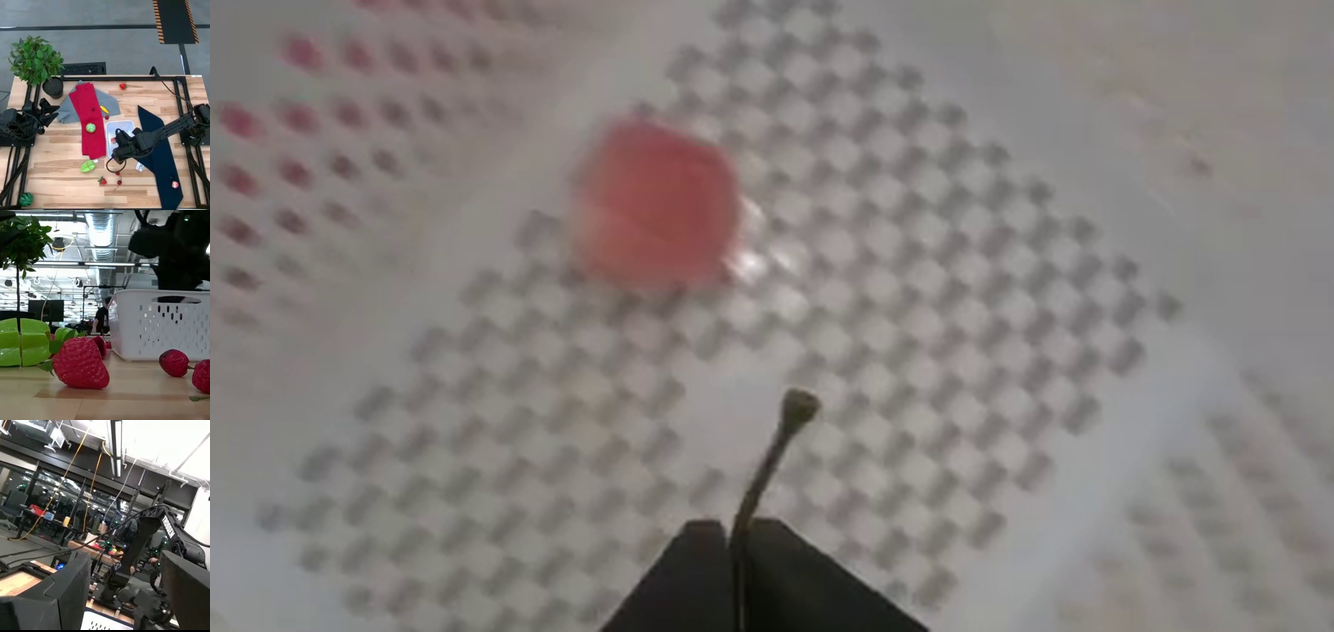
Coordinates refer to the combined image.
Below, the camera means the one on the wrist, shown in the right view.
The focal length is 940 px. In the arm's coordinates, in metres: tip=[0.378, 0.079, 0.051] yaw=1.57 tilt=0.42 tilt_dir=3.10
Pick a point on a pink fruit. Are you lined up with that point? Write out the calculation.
Pink fruit: at (661, 198)
Spot straight below the gripper: (692, 516)
Offset right in the picture ≈ -0.006 m
Offset up in the picture ≈ 0.056 m
Picture right, in the arm's axes = (cos(yaw), sin(yaw)) = (cos(1.57), sin(1.57)) = (0.001, 1.000)
Picture up, in the arm's axes = (-sin(yaw), cos(yaw)) = (-1.000, 0.001)
Move = offset right · picture right + offset up · picture up = -0.006 · (0.001, 1.000) + 0.056 · (-1.000, 0.001) = (-0.056, -0.006) m
Goal = tip + move = (0.378, 0.079) + (-0.056, -0.006) = (0.322, 0.073) m
Length of the move = √((-0.056)² + (-0.006)²) = 0.056 m
Lined up (within 0.02 m)? 0.056 ≥ 0.02, so no
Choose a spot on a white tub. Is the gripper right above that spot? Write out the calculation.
White tub: at (1071, 587)
Spot straight below the gripper: (692, 516)
Offset right in the picture ≈ 0.072 m
Offset up in the picture ≈ -0.013 m
Picture right, in the arm's axes = (cos(yaw), sin(yaw)) = (cos(1.57), sin(1.57)) = (0.001, 1.000)
Picture up, in the arm's axes = (-sin(yaw), cos(yaw)) = (-1.000, 0.001)
Move = offset right · picture right + offset up · picture up = 0.072 · (0.001, 1.000) + (-0.013) · (-1.000, 0.001) = (0.013, 0.072) m
Goal = tip + move = (0.378, 0.079) + (0.013, 0.072) = (0.391, 0.151) m
Length of the move = √(0.013² + 0.072²) = 0.073 m
Lined up (within 0.02 m)? 0.073 ≥ 0.02, so no
